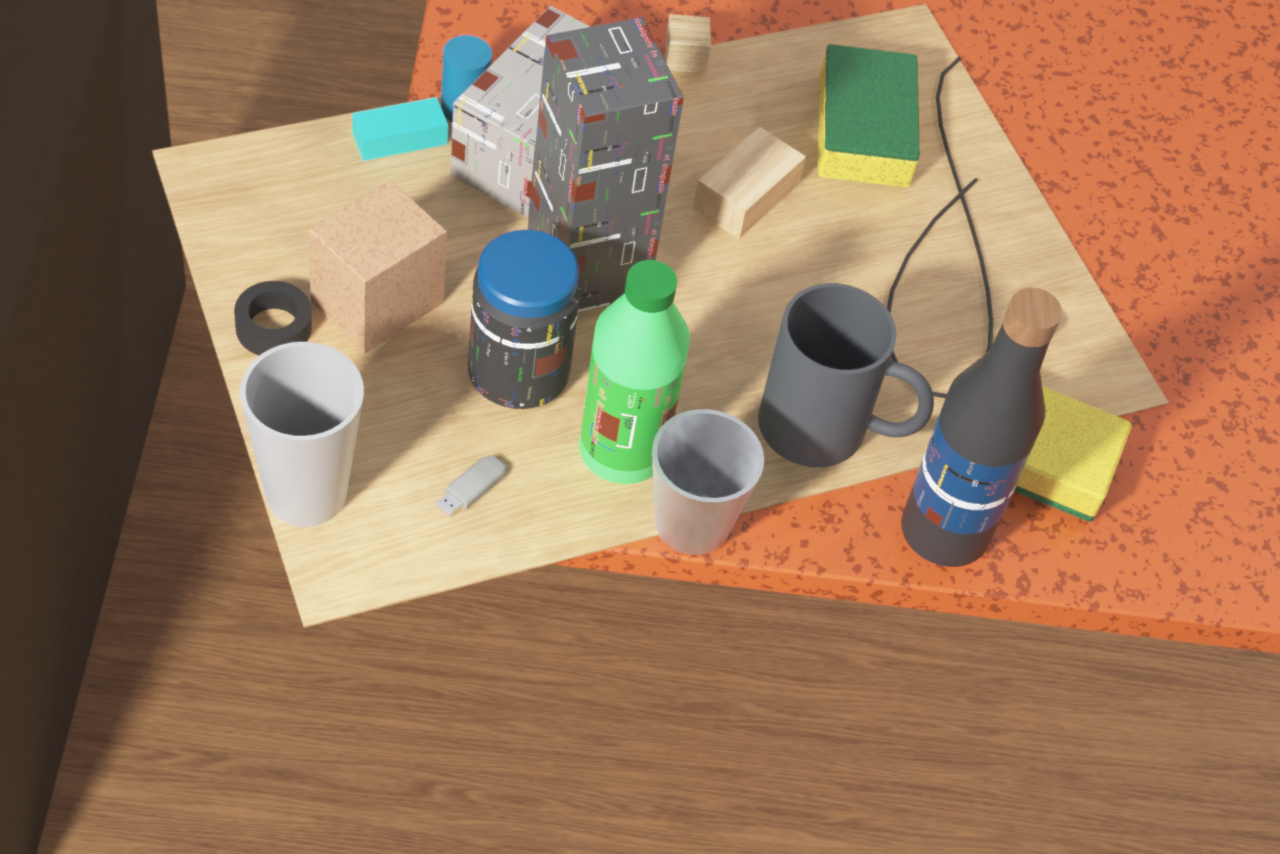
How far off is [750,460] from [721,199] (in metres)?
0.251

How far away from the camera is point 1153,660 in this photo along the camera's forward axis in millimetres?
2210

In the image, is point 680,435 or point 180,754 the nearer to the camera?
point 680,435

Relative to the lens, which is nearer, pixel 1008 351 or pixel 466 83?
pixel 1008 351

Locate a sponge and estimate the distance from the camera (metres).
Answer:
(868,116), 1.556 metres

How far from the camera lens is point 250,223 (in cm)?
148.1

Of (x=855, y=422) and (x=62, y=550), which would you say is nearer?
(x=855, y=422)

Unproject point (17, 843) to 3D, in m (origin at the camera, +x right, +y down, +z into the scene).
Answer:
(-0.548, 0.366, 1.878)

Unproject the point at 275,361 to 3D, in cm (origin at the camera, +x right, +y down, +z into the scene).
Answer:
(-22.0, -4.0, 128.9)

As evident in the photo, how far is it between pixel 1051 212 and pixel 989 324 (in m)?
0.126

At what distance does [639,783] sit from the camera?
206.7 cm

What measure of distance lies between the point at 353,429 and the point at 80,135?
2.089ft

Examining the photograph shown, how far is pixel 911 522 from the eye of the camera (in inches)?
54.02

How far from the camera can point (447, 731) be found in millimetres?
2077

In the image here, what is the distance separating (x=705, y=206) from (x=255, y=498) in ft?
2.791

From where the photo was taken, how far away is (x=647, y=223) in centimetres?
141.3

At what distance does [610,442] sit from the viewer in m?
1.353

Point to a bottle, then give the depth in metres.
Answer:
(634, 375), 1.292 metres

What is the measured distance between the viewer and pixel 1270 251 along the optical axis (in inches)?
61.84
